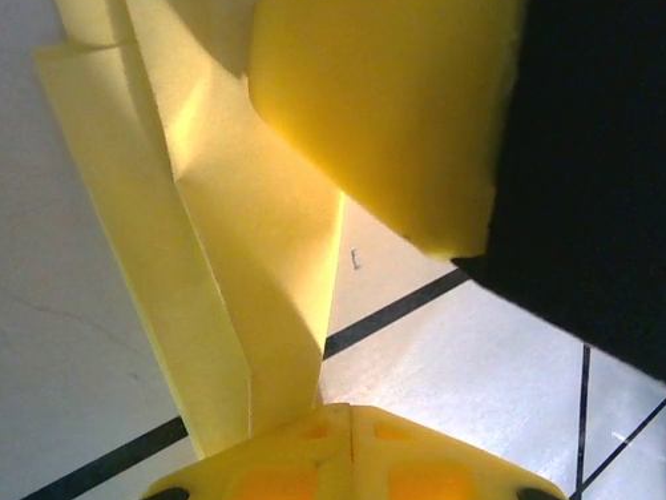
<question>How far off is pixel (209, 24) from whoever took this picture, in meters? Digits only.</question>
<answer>0.063</answer>
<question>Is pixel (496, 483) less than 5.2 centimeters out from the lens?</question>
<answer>no</answer>
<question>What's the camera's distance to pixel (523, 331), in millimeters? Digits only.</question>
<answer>126</answer>
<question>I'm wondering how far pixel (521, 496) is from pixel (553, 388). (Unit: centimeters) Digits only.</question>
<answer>8.9</answer>
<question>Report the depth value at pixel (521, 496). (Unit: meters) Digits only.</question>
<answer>0.063</answer>
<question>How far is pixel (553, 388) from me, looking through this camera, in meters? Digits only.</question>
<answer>0.143</answer>
